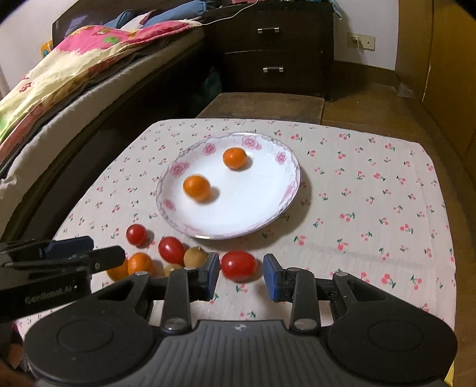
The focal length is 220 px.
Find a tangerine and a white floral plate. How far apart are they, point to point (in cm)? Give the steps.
Tangerine: at (233, 156), depth ≈ 30.7 cm
White floral plate: at (250, 196), depth ≈ 28.6 cm
Gap in the image plane ≈ 6.2 cm
Depth gap = 30.7 - 28.6 = 2.1 cm
Distance = √(gap in the image plane² + depth gap²) = √(6.2² + 2.1²) = 6.5 cm
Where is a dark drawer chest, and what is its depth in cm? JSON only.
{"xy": [276, 46], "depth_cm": 78.2}
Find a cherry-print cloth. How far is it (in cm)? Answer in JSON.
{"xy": [367, 212], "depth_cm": 24.4}
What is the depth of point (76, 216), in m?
0.324
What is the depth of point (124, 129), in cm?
49.5
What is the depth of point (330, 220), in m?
0.250
